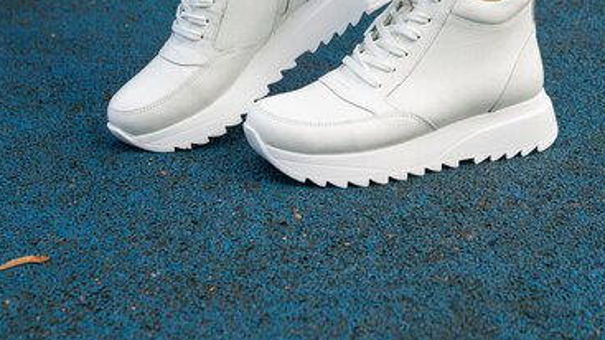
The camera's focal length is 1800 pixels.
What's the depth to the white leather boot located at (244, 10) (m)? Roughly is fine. around 1.64 m
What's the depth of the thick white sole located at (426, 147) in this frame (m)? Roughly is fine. around 1.57 m
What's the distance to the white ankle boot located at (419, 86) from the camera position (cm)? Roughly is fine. around 157 cm
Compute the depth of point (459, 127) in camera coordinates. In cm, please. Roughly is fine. around 159 cm
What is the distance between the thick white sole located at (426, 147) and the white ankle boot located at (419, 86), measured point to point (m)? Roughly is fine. around 0.05 m
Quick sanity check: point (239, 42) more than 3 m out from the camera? no
